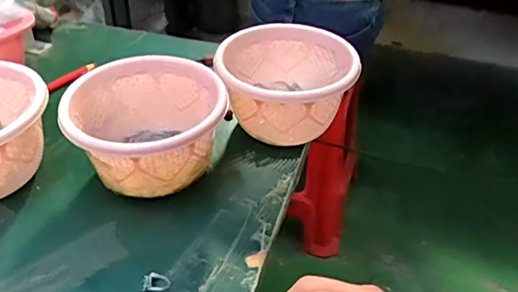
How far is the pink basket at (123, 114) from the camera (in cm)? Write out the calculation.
Edges: (57, 109), (228, 109)
Real size ≈ 16.7 cm
Size in pixels = 228 − 57 = 171 px
Focal length ≈ 490 px
Distance from the camera = focal length × real size / size in pixels = 490 × 16.7 / 171 = 47.9 cm
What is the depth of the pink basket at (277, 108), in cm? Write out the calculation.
Edges: (213, 67), (362, 67)
Real size ≈ 16.2 cm
Size in pixels = 362 − 213 = 149 px
Distance from the camera = focal length × real size / size in pixels = 490 × 16.2 / 149 = 53.3 cm
